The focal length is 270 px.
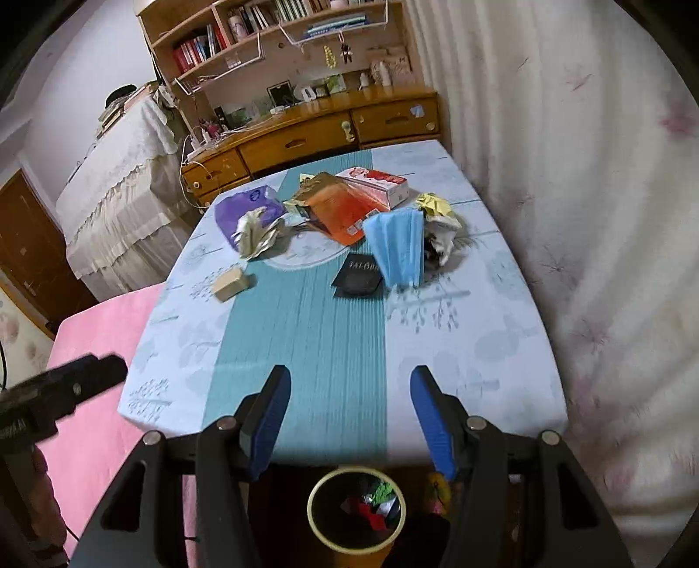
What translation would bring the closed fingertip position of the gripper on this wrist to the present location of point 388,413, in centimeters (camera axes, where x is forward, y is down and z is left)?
(11.4, 7.2, -3.5)

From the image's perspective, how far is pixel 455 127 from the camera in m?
0.739

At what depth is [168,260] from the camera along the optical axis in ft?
4.267

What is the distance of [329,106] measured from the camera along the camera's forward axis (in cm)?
87.7

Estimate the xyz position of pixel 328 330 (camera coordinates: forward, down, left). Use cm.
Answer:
(31.8, 3.5, 2.6)

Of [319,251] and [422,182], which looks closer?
[319,251]

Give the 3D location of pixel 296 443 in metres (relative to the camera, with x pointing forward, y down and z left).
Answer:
(0.244, 0.146, 0.056)

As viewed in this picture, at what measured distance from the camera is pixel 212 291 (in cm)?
42.3

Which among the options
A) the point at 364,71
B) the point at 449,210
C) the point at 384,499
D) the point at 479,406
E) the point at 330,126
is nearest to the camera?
the point at 479,406

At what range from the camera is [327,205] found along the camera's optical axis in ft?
1.272

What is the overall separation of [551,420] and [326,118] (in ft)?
3.579

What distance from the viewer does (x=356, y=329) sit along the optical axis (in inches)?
12.20

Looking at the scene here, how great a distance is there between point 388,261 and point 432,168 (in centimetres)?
32.0

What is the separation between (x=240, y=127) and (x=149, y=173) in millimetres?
537

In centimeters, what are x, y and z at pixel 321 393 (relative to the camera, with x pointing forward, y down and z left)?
(27.3, 9.7, 3.1)

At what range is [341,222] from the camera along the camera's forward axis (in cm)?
39.6

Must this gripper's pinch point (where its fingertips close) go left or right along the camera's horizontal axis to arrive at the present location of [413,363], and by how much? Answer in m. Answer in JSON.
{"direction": "right", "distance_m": 0.064}

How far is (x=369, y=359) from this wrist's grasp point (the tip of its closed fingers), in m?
0.157

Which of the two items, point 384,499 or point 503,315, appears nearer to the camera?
point 503,315

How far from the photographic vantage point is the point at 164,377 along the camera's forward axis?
33.7cm

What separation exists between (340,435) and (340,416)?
20 mm

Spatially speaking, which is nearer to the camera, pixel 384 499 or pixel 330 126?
pixel 384 499

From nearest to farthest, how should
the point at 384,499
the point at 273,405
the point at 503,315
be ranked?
1. the point at 273,405
2. the point at 503,315
3. the point at 384,499

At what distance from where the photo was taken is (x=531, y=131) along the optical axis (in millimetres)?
337

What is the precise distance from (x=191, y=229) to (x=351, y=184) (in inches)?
45.18

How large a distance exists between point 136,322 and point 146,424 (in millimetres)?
549

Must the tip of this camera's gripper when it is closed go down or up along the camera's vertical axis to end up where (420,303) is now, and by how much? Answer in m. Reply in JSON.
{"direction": "up", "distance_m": 0.034}
